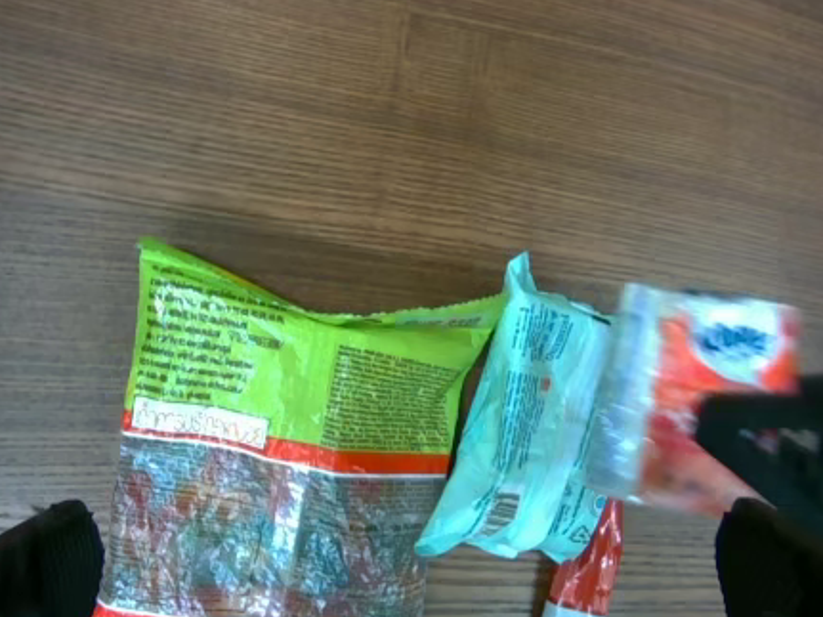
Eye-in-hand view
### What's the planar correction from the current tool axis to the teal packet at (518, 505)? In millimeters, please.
Right: 43 mm / down: 105 mm.

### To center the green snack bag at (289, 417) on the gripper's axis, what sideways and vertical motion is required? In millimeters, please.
Left: 45 mm / down: 63 mm.

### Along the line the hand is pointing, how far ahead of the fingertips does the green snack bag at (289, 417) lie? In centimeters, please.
About 11.9 cm.

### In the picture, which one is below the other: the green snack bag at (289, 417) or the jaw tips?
The jaw tips.

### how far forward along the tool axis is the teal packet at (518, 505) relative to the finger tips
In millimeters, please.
About 118 mm.

